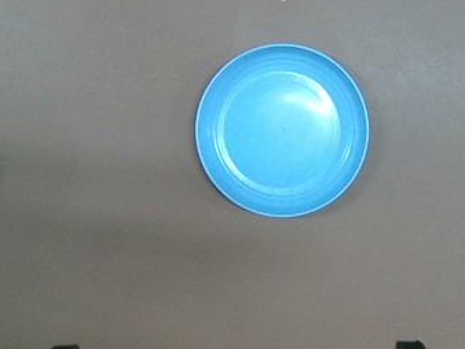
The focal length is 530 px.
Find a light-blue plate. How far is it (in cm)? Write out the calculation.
Pixel: (281, 125)
Opposite edges: (196, 130), (368, 130)
Size in the image = 368 - 196 = 172 px
True size ≈ 19.8 cm
Distance from the camera = focal length · true size / size in the image = 530 · 19.8 / 172 = 61.0 cm
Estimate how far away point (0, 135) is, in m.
0.649
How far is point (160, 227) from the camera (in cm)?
65.0
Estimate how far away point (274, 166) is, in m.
0.627
